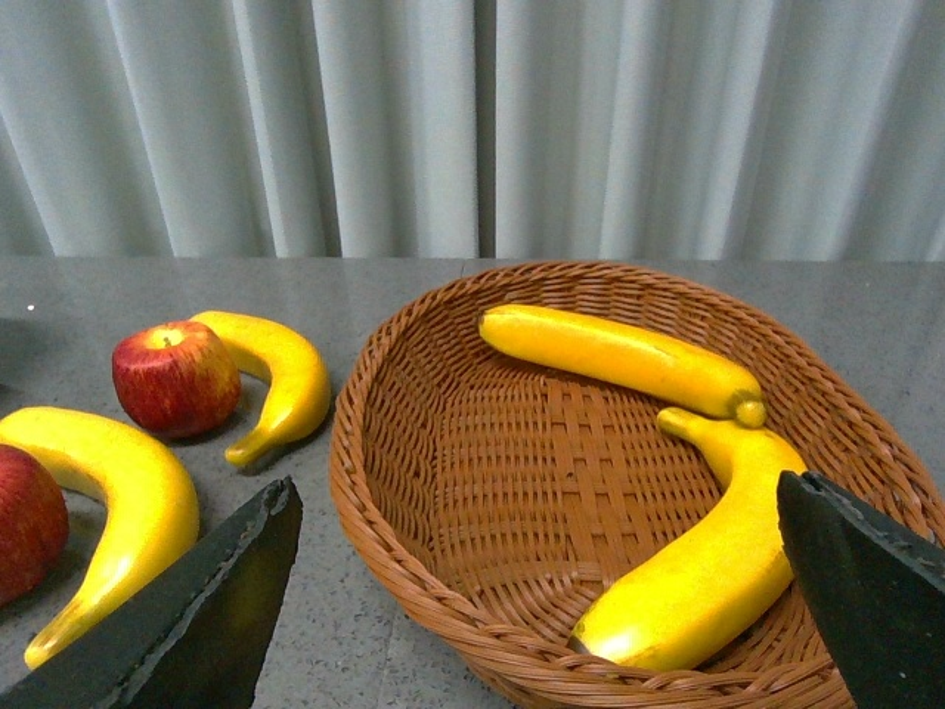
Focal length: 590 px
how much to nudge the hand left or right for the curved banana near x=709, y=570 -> 7.9 cm right
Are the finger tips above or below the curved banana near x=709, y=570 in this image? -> above
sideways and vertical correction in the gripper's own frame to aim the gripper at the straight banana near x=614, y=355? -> 8.1 cm right, then 11.4 cm down
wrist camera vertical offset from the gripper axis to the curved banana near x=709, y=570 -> 10.6 cm down
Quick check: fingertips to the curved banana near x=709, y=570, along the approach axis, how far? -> 7.3 cm
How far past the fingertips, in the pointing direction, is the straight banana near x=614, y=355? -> 25.0 cm
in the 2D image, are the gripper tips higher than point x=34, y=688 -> yes
